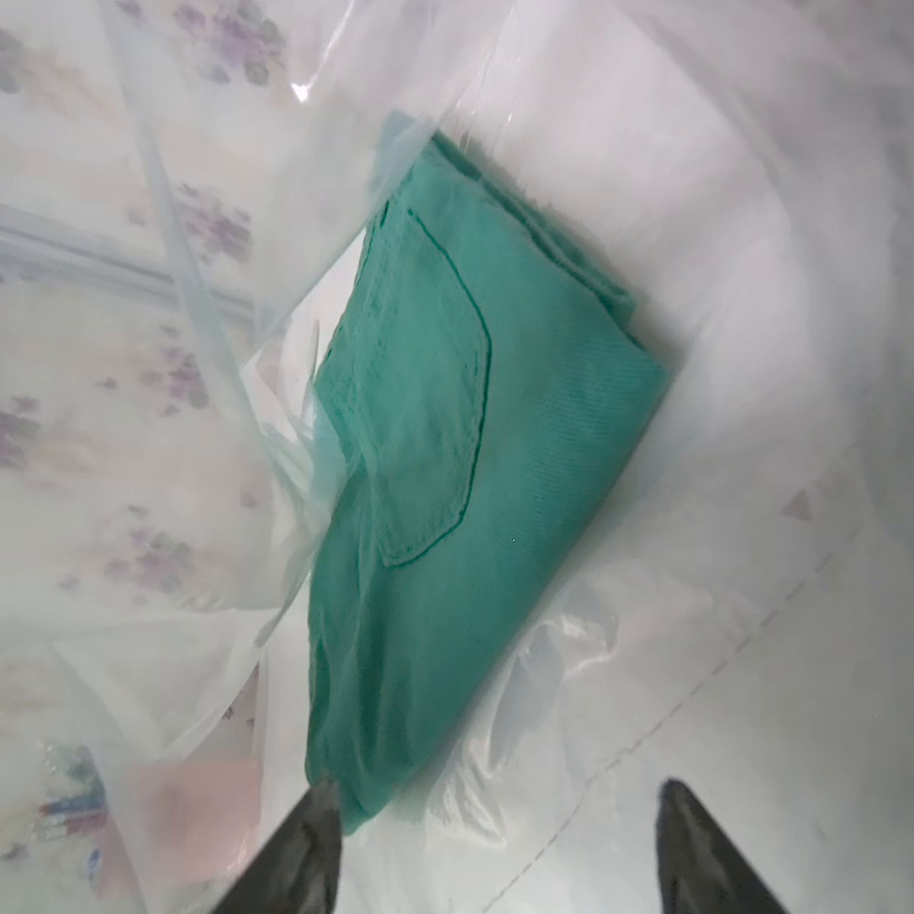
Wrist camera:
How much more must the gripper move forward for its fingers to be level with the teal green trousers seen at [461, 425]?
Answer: 15.4 centimeters
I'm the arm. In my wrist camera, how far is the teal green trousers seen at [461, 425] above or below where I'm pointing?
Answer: Up by 0.6 centimeters
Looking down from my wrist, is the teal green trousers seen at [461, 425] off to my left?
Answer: Yep
